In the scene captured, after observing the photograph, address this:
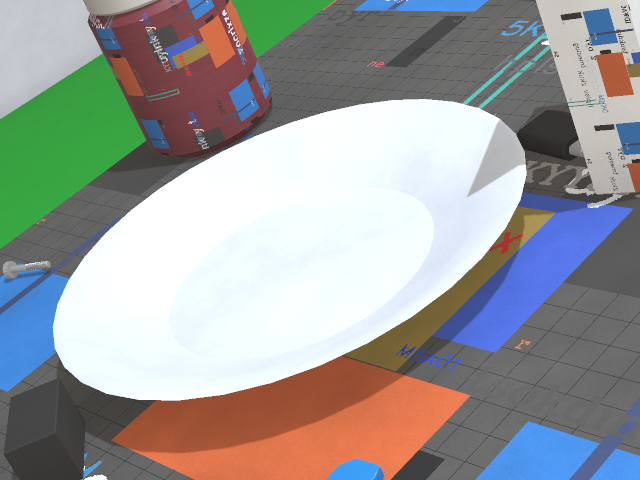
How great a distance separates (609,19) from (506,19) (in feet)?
0.829

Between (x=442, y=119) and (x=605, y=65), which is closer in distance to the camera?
(x=605, y=65)

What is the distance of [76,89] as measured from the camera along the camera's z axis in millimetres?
3109

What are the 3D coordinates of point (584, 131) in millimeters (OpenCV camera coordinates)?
(111, -45, 540)

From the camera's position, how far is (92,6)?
2.345 feet

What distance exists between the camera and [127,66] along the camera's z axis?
72.3 cm

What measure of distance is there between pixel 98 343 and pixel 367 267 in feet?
0.408

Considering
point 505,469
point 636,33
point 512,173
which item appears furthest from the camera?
point 512,173

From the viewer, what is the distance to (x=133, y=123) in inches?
109.37

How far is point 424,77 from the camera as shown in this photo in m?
0.727

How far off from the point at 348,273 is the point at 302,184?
9.6cm

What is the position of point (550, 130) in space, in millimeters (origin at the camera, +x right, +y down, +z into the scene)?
(107, -51, 599)

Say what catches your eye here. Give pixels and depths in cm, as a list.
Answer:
- bolt [14, 268]: 70.1 cm
- plug [552, 135]: 59.5 cm

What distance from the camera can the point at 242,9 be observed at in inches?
124.01

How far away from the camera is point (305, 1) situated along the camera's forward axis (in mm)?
3027

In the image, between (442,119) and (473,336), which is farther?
(442,119)

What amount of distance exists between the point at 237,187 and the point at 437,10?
215 mm

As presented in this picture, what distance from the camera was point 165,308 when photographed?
60.5 centimetres
